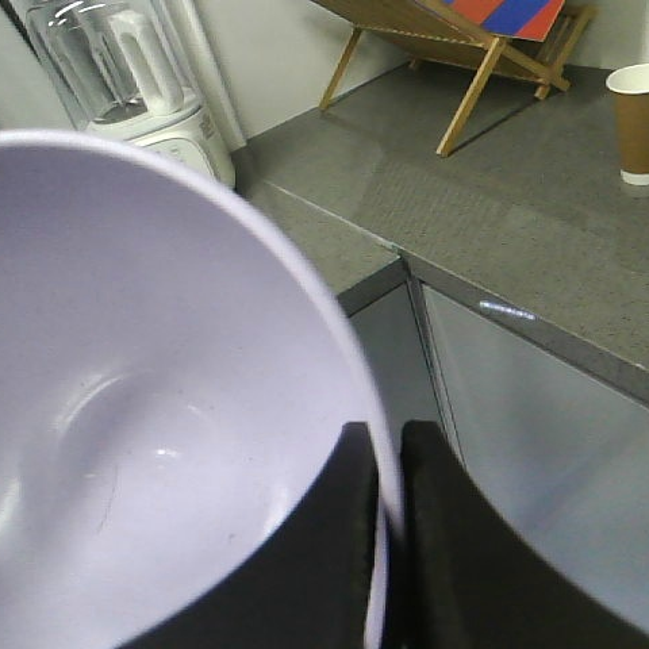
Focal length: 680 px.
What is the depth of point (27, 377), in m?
0.16
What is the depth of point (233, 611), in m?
0.06
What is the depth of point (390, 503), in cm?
10.0
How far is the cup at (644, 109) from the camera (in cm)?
82.2
